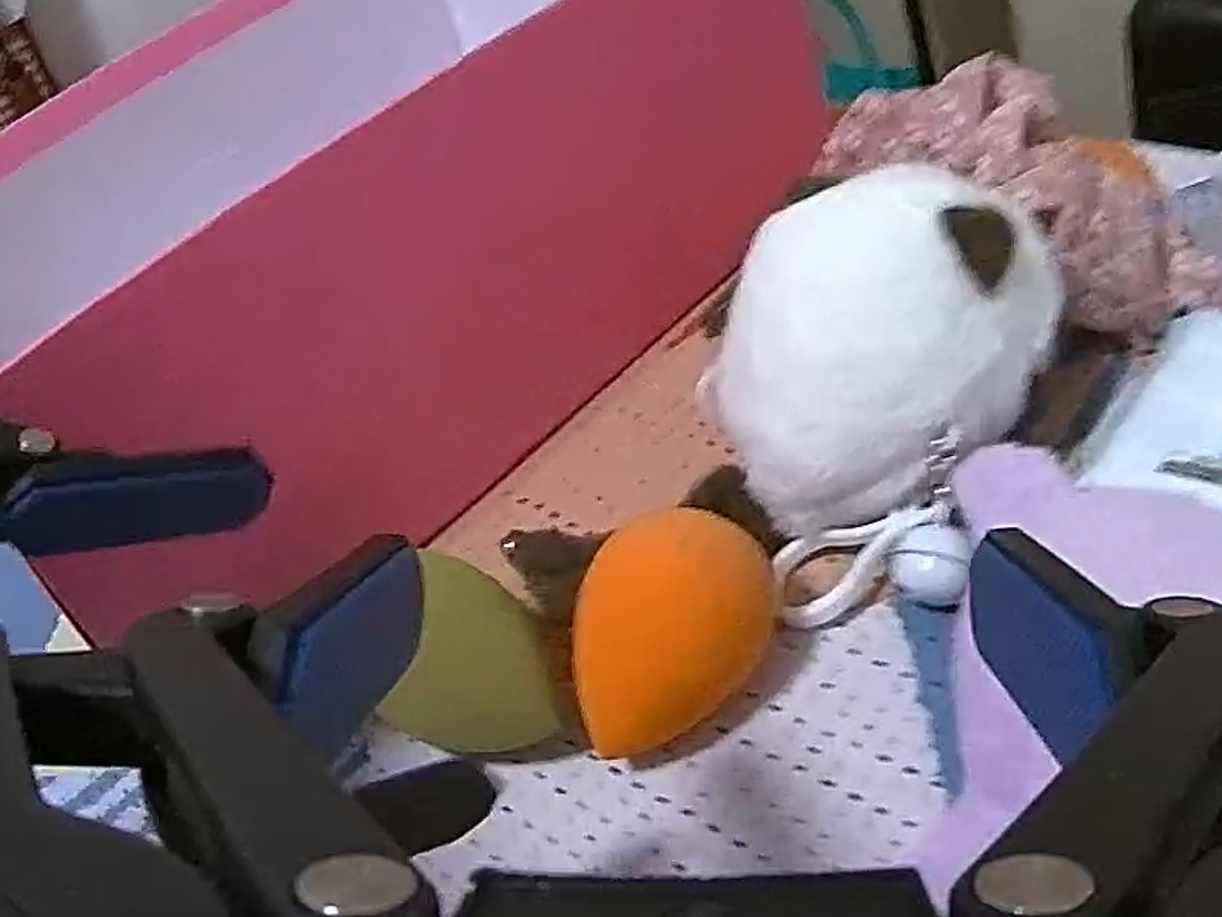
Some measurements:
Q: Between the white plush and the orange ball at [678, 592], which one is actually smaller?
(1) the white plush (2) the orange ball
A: 2
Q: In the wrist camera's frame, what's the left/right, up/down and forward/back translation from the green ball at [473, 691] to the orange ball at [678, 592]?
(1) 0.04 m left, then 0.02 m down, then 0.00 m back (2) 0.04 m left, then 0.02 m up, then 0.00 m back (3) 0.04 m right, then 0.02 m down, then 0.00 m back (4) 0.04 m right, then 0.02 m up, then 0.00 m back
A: 4
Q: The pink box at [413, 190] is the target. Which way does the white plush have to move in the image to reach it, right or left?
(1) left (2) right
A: 1
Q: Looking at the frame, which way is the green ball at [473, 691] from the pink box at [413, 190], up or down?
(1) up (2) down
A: 2
